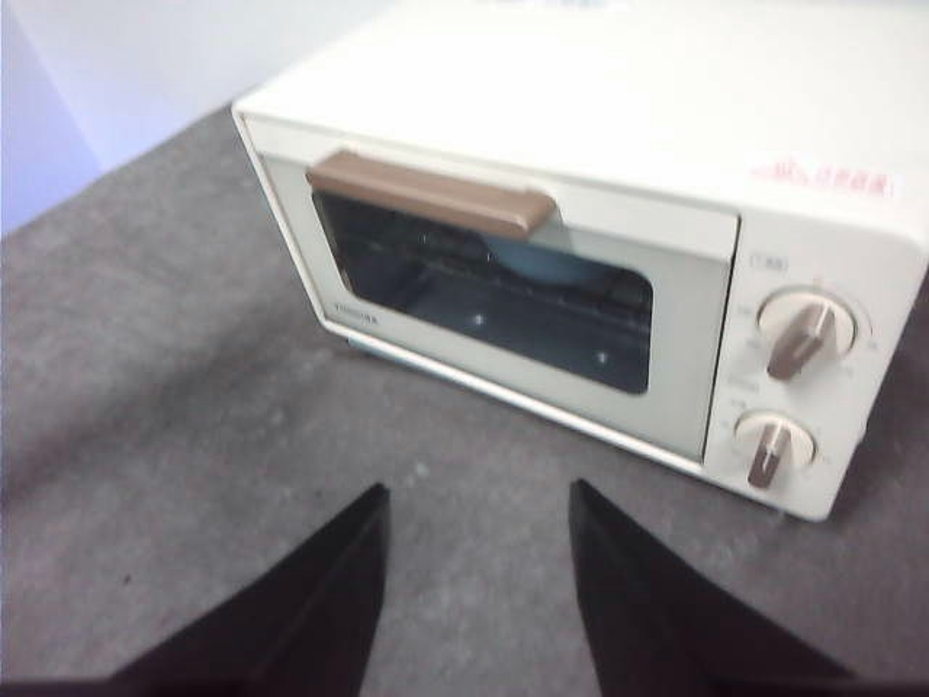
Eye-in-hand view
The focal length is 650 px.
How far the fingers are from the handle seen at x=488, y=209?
roughly 19.4 centimeters

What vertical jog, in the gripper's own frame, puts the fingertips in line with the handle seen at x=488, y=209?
up by 2.3 centimeters

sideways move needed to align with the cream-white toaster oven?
right by 6.7 centimeters

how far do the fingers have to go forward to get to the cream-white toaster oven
roughly 17.9 centimeters

